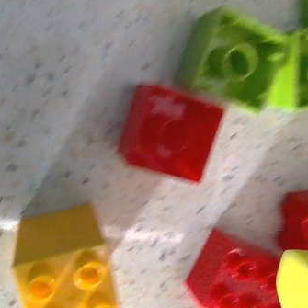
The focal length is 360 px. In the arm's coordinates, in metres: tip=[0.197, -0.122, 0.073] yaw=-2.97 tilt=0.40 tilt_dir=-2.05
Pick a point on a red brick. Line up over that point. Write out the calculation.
Red brick: at (235, 280)
Spot straight below the gripper: (90, 192)
Error right in the picture ≈ 0.059 m
Error up in the picture ≈ -0.037 m
Picture right, in the arm's axes = (cos(yaw), sin(yaw)) = (cos(-2.97), sin(-2.97)) = (-0.985, -0.171)
Picture up, in the arm's axes = (-sin(yaw), cos(yaw)) = (0.171, -0.985)
Move = error right × picture right + error up × picture up = 0.059 × (-0.985, -0.171) + (-0.037) × (0.171, -0.985) = (-0.064, 0.026) m
New position = tip + move = (0.197, -0.122) + (-0.064, 0.026) = (0.133, -0.096) m
Distance to move = √((-0.064)² + 0.026²) = 0.069 m
Already lined up (within 0.02 m)? 0.069 ≥ 0.02, so no
